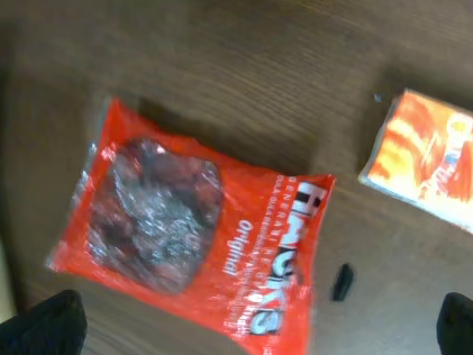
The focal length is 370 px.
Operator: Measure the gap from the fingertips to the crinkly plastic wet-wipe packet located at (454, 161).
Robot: It's 13.7 cm.
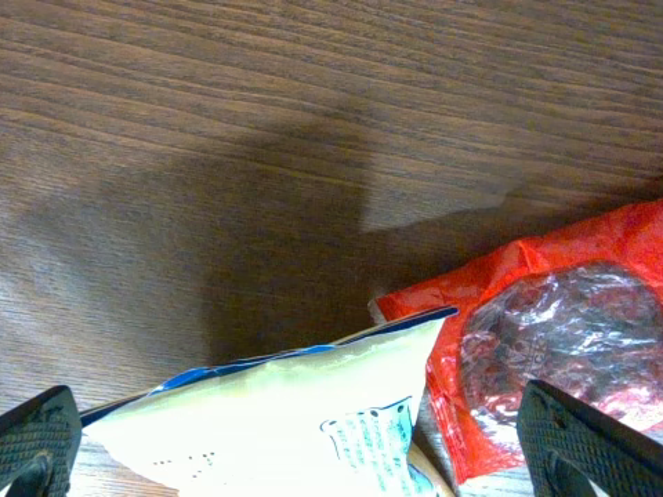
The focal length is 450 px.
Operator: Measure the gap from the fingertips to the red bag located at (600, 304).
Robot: It's 12.6 cm.
